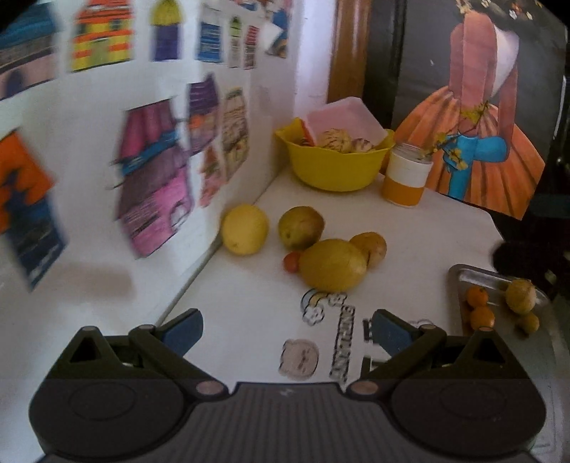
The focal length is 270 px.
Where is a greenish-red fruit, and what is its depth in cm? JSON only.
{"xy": [301, 228], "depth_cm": 29.7}
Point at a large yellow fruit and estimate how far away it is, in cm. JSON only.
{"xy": [333, 265], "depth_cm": 25.1}
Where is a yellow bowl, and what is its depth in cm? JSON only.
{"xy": [333, 167], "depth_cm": 39.5}
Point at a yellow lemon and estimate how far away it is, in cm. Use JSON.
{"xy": [244, 229], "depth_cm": 28.9}
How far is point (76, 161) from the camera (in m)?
0.103
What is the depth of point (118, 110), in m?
0.116
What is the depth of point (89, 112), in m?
0.099
